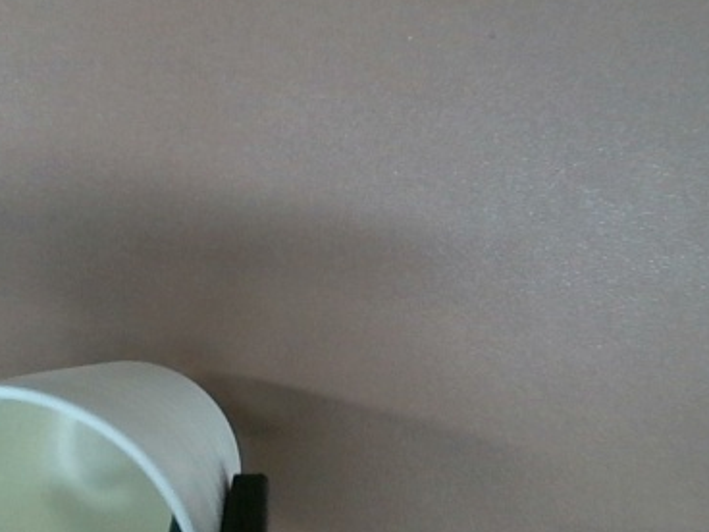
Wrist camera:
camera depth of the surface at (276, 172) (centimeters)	21.2
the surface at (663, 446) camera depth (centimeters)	21.4
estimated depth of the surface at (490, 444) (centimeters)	21.5
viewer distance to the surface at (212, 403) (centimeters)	20.4
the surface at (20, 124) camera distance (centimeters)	21.3
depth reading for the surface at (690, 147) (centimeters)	21.1
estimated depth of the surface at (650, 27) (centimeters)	21.0
